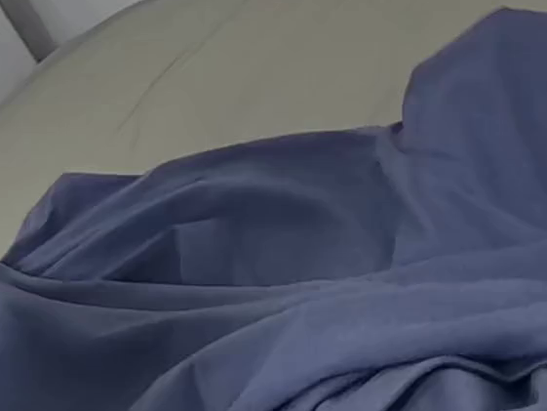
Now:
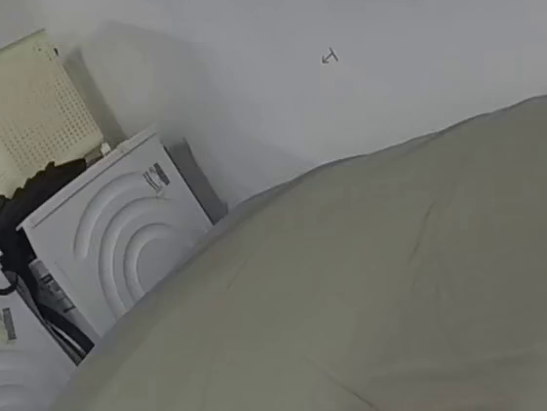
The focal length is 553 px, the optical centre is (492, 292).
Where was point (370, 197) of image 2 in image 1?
[147, 42]
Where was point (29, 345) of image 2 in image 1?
out of view
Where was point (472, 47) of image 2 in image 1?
out of view
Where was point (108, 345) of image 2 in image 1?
out of view
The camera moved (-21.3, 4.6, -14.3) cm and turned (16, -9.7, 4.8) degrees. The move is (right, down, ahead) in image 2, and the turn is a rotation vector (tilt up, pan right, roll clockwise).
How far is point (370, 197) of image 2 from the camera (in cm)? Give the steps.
Match in image 1: (147, 42)
Lens distortion: too large to triangulate
Depth ≈ 103.7 cm
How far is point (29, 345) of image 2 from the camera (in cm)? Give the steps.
Match in image 1: out of view, so can't triangulate
Depth ≈ 97.4 cm
